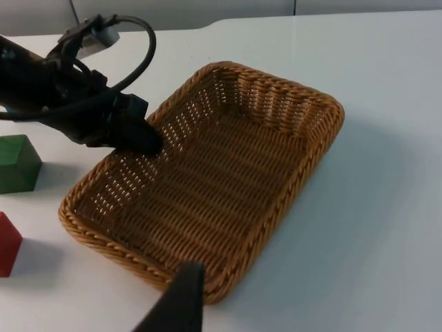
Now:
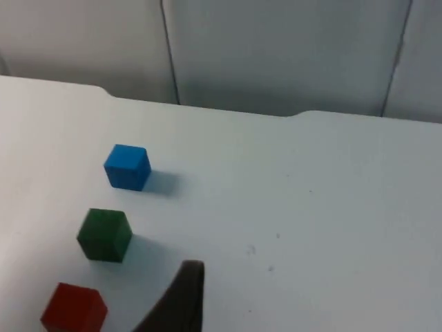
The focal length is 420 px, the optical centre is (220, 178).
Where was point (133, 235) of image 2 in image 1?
[43, 163]
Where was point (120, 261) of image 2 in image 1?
[30, 190]
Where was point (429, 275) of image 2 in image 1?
[356, 145]
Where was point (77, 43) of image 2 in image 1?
out of view
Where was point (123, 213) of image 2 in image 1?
[25, 136]
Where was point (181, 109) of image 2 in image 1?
hidden
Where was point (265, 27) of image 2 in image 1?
out of view
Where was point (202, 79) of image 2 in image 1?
[101, 5]
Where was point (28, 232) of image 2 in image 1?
out of view
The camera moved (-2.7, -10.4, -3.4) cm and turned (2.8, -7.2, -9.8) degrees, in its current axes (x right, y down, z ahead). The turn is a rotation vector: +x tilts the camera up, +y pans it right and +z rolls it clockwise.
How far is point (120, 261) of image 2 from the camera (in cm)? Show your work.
Match in image 1: (30, 190)
Lens distortion: small
Without the rotation = (30, 190) rotated by (-2.8, 7.2, 9.8) degrees = (89, 183)
Disparity in y = 183 - 261 = -78 px
Pixels from centre = 183 - 178 = 5 px
Depth = (focal length * move down - pixels from centre * move ahead) / disparity = (420 * (-10.4) - 5 * (-3.4)) / (-78) = (-4368 - (-17)) / (-78) = -4351 / (-78) = 55.8 cm
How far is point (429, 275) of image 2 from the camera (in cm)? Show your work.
Match in image 1: (356, 145)
Lens distortion: small
Without the rotation = (356, 145) rotated by (-2.8, 7.2, 9.8) degrees = (419, 194)
Disparity in y = 194 - 275 = -81 px
Pixels from centre = 194 - 178 = 16 px
Depth = (focal length * move down - pixels from centre * move ahead) / disparity = (420 * (-10.4) - 16 * (-3.4)) / (-81) = (-4368 - (-54.4)) / (-81) = -4313.6 / (-81) = 53.3 cm
